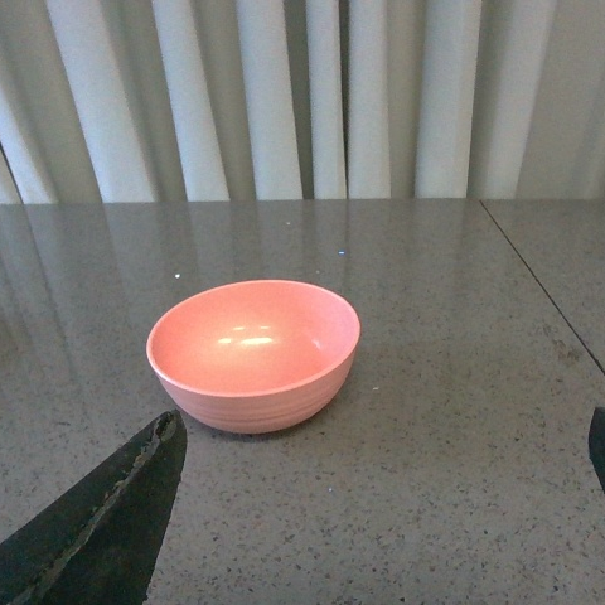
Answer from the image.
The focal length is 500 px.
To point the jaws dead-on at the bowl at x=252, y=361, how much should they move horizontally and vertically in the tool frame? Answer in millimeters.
Left by 68 mm / down by 153 mm.
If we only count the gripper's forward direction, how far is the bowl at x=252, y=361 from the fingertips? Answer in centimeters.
23.1 cm.
